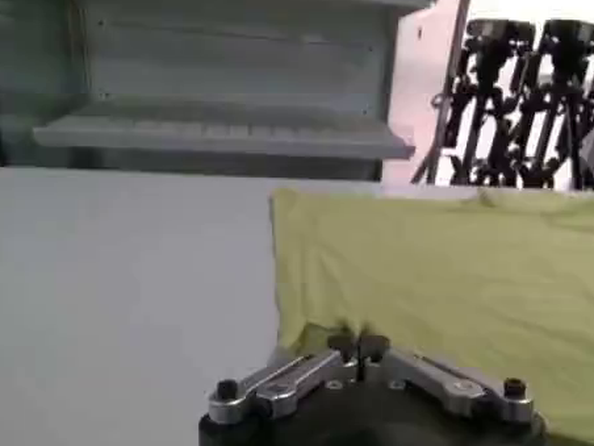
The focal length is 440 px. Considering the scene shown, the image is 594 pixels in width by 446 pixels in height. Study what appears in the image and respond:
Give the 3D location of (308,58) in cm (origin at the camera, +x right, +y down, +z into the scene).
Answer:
(3.8, -50.5, 135.0)

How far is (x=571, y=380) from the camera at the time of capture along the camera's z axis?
0.914 feet

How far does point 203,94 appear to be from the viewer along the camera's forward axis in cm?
136.2

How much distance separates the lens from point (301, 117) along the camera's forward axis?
1.291 m

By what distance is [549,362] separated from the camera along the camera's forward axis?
29.5 cm

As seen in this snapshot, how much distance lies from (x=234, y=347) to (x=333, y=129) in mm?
989

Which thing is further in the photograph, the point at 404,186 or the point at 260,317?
the point at 404,186

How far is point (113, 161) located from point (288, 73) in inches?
23.67

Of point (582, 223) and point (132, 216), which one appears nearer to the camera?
point (132, 216)

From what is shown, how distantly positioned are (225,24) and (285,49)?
0.186 m

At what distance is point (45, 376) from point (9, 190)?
340 mm

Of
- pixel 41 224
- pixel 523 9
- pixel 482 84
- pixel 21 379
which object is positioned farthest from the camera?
pixel 523 9

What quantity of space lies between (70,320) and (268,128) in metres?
0.915

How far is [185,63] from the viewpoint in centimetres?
132.4

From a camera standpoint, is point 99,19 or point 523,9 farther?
point 523,9

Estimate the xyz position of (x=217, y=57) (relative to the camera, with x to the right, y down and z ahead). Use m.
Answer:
(-0.233, -0.492, 1.325)

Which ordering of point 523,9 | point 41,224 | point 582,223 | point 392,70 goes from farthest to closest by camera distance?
point 523,9 → point 392,70 → point 582,223 → point 41,224

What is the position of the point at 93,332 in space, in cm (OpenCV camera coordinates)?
(-13.7, 7.4, 30.2)

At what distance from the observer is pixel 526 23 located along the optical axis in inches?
41.84

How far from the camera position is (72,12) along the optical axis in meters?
1.233

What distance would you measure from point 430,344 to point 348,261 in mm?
128

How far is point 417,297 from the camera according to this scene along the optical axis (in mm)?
362

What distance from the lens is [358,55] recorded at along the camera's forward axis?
136.0cm
